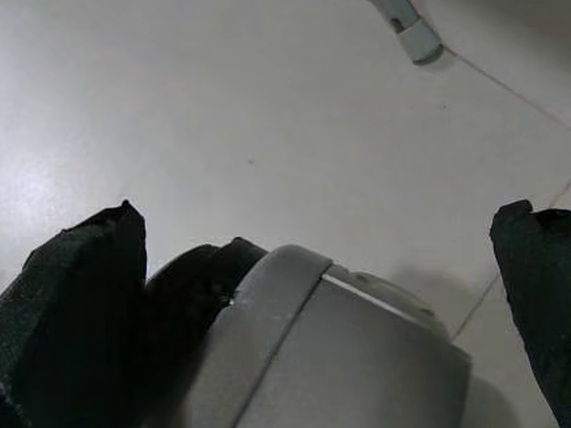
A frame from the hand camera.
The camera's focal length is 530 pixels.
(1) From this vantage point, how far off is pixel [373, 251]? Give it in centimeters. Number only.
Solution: 33.9
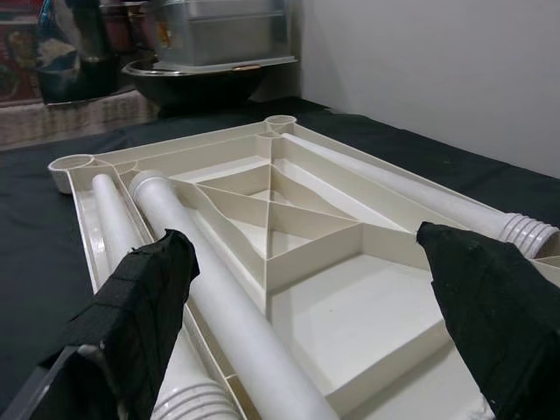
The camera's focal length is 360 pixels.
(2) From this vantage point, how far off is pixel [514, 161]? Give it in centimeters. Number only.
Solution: 54.0
